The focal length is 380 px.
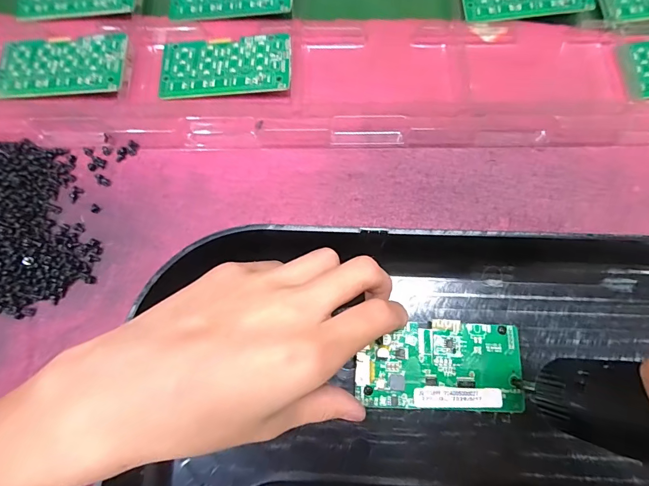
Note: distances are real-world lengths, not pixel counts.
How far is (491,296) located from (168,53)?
0.281 m

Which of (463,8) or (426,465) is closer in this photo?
(426,465)

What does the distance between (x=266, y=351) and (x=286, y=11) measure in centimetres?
25.2

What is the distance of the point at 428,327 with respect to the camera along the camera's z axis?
226mm

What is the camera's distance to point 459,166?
0.860ft

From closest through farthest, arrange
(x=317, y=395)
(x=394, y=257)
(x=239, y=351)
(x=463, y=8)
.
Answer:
(x=239, y=351), (x=317, y=395), (x=394, y=257), (x=463, y=8)

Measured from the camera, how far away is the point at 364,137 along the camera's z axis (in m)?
0.267

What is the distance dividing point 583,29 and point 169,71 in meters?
0.314

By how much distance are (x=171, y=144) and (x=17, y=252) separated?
0.381 ft

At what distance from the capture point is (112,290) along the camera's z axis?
240 mm

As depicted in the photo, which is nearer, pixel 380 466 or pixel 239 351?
pixel 239 351

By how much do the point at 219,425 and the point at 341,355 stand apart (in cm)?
5.6

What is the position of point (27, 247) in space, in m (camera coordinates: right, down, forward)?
(-0.186, 0.003, 0.237)

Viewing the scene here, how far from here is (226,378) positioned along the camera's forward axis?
0.147 metres

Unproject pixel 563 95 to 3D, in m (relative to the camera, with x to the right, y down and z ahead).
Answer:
(0.172, -0.106, 0.272)

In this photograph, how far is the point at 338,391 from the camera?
0.200 meters

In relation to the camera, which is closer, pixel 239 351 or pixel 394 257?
pixel 239 351

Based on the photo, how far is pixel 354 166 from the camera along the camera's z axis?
0.260m

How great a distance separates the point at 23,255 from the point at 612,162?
0.393 metres

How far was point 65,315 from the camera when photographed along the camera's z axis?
0.234 metres

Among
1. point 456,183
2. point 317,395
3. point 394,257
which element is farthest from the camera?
point 456,183

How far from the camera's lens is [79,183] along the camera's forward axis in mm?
254

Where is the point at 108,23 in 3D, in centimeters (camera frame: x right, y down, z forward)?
(-15.8, -16.1, 27.7)
